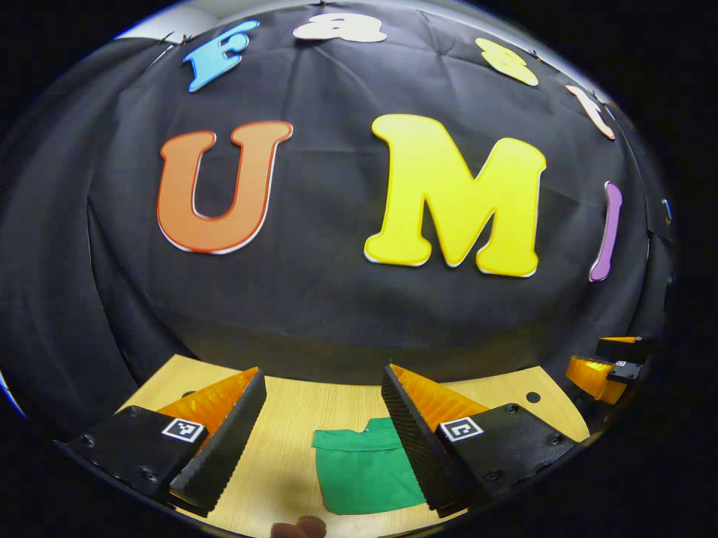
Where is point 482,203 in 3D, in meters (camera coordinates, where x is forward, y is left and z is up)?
(0.422, -0.251, 0.148)

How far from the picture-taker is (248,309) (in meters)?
0.448

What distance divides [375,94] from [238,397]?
1.903 feet

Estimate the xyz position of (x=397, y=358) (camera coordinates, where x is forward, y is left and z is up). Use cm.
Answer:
(49.7, -9.1, -22.5)

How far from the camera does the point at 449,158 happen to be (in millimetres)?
403

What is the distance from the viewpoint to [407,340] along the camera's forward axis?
0.481 metres

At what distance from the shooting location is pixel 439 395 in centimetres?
10.2

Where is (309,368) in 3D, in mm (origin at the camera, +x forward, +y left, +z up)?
(499, 109, -260)

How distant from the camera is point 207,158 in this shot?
0.384 metres

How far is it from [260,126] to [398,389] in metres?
0.536

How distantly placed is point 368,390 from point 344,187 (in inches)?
20.75

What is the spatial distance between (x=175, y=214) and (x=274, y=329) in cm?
36.6

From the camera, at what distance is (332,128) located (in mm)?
395

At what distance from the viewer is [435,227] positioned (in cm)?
43.3

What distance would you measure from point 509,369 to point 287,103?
99.6cm

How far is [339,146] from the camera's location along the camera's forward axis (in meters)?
0.402

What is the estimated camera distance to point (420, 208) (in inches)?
16.70

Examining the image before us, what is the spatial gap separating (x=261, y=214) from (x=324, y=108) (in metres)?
0.289
